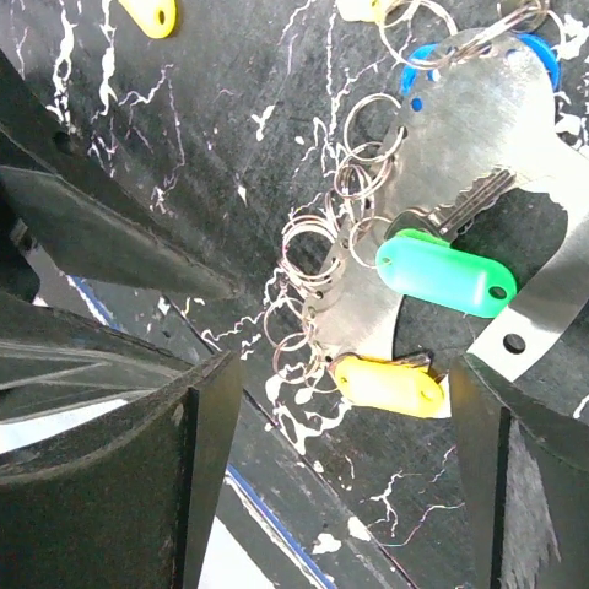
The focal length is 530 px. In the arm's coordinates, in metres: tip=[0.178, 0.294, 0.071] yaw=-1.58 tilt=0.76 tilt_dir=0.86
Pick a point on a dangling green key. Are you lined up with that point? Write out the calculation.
Dangling green key: pixel (439, 275)
Going straight down, the gripper lands at: (428, 304)
Offset right in the image ~ 0.004 m
Offset up in the image ~ 0.012 m
Image right, in the arm's axes = (cos(yaw), sin(yaw)) = (cos(-1.58), sin(-1.58)) = (-0.009, -1.000)
Image up, in the arm's axes = (-sin(yaw), cos(yaw)) = (1.000, -0.009)
Move = offset right * image right + offset up * image up = 0.004 * (-0.009, -1.000) + 0.012 * (1.000, -0.009) = (0.012, -0.004) m
Target = tip + move = (0.178, 0.294) + (0.012, -0.004) = (0.190, 0.290) m
Distance to move = sqrt(0.012**2 + (-0.004)**2) = 0.013 m
Lined up (within 0.02 m)? 0.013 < 0.02, so yes
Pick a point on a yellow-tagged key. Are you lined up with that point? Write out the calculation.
Yellow-tagged key: pixel (396, 387)
Going straight down, the gripper lands at: (428, 304)
Offset right in the image ~ -0.015 m
Offset up in the image ~ -0.042 m
Image right, in the arm's axes = (cos(yaw), sin(yaw)) = (cos(-1.58), sin(-1.58)) = (-0.009, -1.000)
Image up, in the arm's axes = (-sin(yaw), cos(yaw)) = (1.000, -0.009)
Move = offset right * image right + offset up * image up = -0.015 * (-0.009, -1.000) + (-0.042) * (1.000, -0.009) = (-0.042, 0.015) m
Target = tip + move = (0.178, 0.294) + (-0.042, 0.015) = (0.136, 0.309) m
Distance to move = sqrt((-0.042)**2 + 0.015**2) = 0.045 m
Lined up (within 0.02 m)? 0.045 >= 0.02, so no
